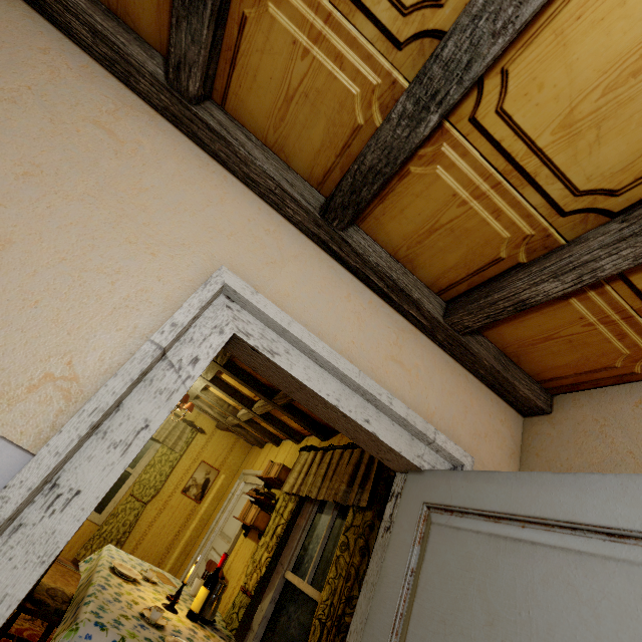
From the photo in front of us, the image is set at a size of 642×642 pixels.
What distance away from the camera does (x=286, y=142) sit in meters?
1.49

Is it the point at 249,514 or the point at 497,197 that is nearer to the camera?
the point at 497,197

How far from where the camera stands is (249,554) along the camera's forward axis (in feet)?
12.5

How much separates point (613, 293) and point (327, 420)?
1353 millimetres

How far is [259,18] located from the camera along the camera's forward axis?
3.87 feet

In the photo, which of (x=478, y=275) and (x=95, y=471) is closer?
(x=95, y=471)

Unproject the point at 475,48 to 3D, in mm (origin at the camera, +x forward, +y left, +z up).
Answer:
(907, -438, 769)

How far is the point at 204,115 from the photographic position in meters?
1.44

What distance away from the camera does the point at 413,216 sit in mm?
1478

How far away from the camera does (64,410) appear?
97 cm

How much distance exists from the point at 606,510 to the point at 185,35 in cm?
209

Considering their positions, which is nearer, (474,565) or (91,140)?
(474,565)

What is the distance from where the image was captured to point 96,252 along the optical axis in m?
1.18

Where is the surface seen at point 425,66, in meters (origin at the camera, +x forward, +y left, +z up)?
(0.98, -0.32, 0.78)

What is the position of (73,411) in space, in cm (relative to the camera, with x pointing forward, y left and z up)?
(98, 76, -28)

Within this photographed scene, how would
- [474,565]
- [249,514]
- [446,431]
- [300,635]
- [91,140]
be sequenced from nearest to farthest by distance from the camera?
[474,565] → [91,140] → [446,431] → [300,635] → [249,514]

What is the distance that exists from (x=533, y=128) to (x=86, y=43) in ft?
6.17

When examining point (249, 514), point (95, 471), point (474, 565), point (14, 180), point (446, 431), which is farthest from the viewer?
point (249, 514)

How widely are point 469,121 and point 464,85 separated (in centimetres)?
18

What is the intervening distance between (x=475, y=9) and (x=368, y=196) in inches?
25.0

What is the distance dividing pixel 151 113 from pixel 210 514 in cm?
660

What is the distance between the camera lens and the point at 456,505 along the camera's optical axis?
124cm

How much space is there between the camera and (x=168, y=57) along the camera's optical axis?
1.44 meters
